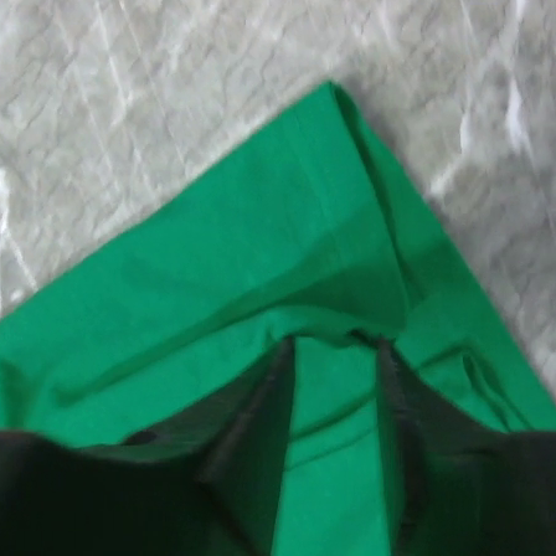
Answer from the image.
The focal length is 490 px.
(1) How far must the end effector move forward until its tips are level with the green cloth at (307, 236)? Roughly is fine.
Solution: 4 cm ahead.
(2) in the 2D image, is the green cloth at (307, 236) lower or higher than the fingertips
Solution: The green cloth at (307, 236) is higher in the 2D image.
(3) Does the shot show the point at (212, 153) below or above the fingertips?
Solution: In the shot, the point at (212, 153) is above the fingertips.
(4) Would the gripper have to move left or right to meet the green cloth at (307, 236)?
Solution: For the green cloth at (307, 236), it's left.
